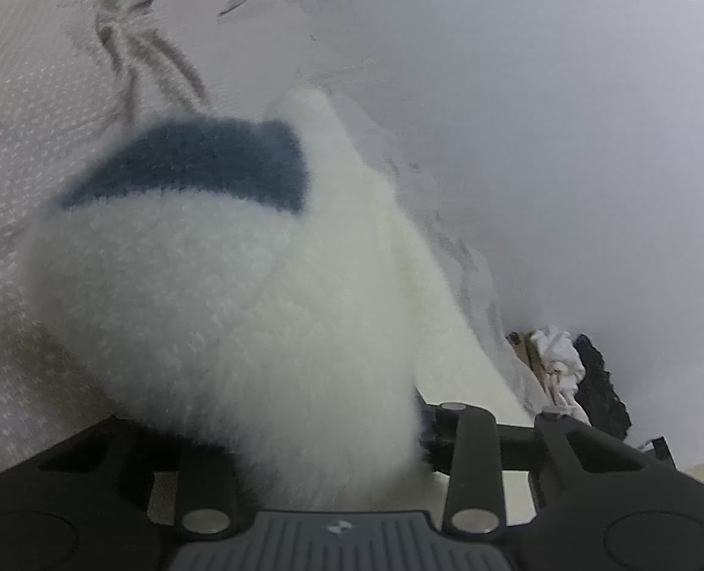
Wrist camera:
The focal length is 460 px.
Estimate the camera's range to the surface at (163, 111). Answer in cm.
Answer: 24.5 centimeters
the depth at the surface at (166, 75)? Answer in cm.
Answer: 25.6 centimeters
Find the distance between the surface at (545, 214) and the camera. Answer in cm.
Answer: 120.9 centimeters
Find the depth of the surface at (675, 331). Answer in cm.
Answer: 127.1 centimeters
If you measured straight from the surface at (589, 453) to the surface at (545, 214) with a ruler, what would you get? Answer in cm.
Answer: 125.4 centimeters
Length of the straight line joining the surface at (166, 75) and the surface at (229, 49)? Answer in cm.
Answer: 14.9 centimeters
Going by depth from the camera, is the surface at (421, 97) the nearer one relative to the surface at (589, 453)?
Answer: no
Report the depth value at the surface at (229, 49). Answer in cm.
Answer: 37.7 centimeters
